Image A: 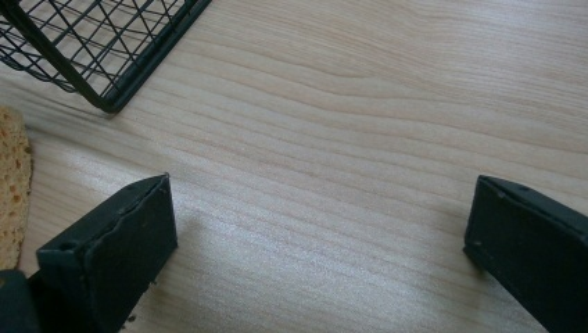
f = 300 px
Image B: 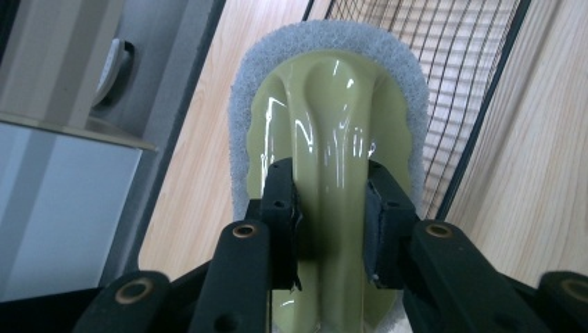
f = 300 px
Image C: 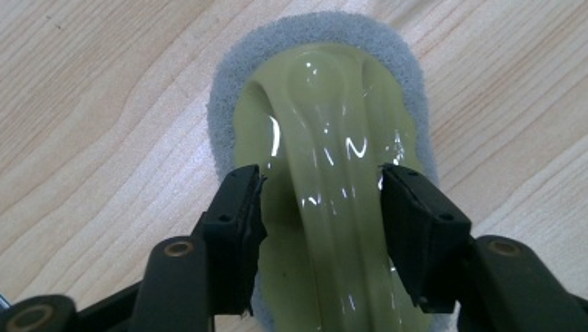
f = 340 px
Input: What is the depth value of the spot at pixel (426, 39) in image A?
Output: About 0.136 metres.
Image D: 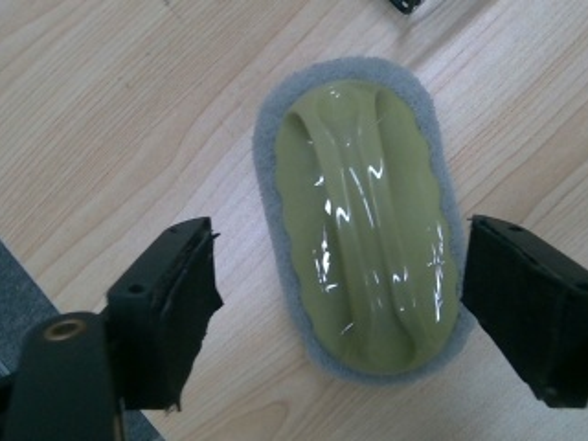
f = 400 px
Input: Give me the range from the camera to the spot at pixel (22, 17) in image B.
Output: About 0.984 metres.
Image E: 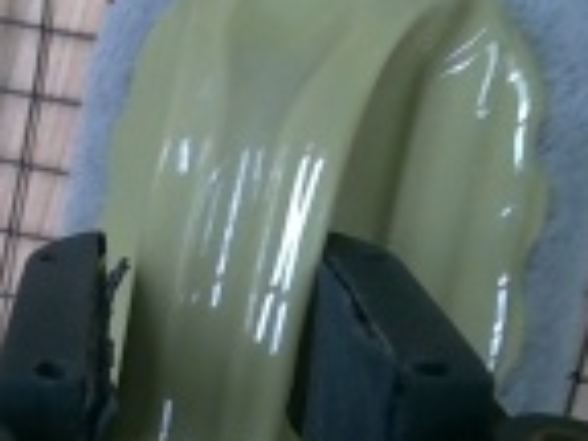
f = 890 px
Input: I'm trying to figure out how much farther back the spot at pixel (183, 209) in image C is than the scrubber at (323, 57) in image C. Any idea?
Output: About 0.058 metres.
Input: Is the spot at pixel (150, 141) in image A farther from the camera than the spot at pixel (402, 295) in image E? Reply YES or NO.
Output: YES.
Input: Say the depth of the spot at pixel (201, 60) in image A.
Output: About 0.131 metres.
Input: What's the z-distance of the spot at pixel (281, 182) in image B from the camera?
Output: About 0.087 metres.
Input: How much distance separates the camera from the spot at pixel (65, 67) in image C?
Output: About 0.141 metres.
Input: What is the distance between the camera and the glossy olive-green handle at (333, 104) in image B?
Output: About 0.089 metres.
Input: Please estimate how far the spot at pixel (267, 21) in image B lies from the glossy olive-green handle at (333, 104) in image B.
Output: About 0.367 metres.
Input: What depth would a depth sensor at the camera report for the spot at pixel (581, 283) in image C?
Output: About 0.140 metres.
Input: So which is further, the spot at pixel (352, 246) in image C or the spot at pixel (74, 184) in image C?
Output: The spot at pixel (74, 184) in image C.
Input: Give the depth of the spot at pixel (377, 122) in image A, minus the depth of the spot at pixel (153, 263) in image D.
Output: 0.037 metres.
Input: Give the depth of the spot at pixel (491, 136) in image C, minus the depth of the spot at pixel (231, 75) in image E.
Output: 0.045 metres.
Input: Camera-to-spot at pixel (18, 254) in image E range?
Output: About 0.164 metres.
